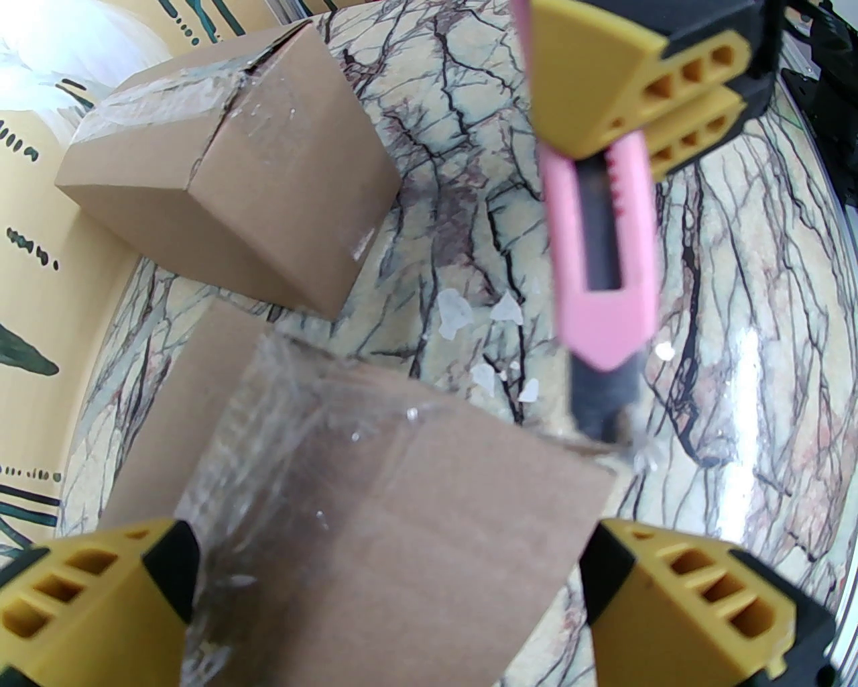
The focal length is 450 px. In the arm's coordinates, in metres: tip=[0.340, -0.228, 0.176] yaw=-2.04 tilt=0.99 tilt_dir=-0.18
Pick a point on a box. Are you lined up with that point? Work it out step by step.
Box: at (400, 547)
Where the gripper would land, going straight down: (366, 536)
Error right in the picture ≈ 0.010 m
Error up in the picture ≈ -0.003 m
Picture right, in the arm's axes = (cos(yaw), sin(yaw)) = (cos(-2.04), sin(-2.04)) = (-0.452, -0.892)
Picture up, in the arm's axes = (-sin(yaw), cos(yaw)) = (0.892, -0.452)
Move = error right × picture right + error up × picture up = 0.010 × (-0.452, -0.892) + (-0.003) × (0.892, -0.452) = (-0.007, -0.008) m
Target = tip + move = (0.340, -0.228) + (-0.007, -0.008) = (0.333, -0.236) m
Length of the move = √((-0.007)² + (-0.008)²) = 0.011 m
Lined up (within 0.02 m)? 0.011 < 0.02, so yes
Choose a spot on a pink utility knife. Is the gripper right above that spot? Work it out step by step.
Pink utility knife: at (600, 198)
Where the gripper would land, going straight down: (366, 536)
Error right in the picture ≈ 0.064 m
Error up in the picture ≈ 0.068 m
Picture right, in the arm's axes = (cos(yaw), sin(yaw)) = (cos(-2.04), sin(-2.04)) = (-0.452, -0.892)
Picture up, in the arm's axes = (-sin(yaw), cos(yaw)) = (0.892, -0.452)
Move = error right × picture right + error up × picture up = 0.064 × (-0.452, -0.892) + 0.068 × (0.892, -0.452) = (0.032, -0.088) m
Target = tip + move = (0.340, -0.228) + (0.032, -0.088) = (0.372, -0.316) m
Length of the move = √(0.032² + (-0.088)²) = 0.094 m
Lined up (within 0.02 m)? 0.094 ≥ 0.02, so no
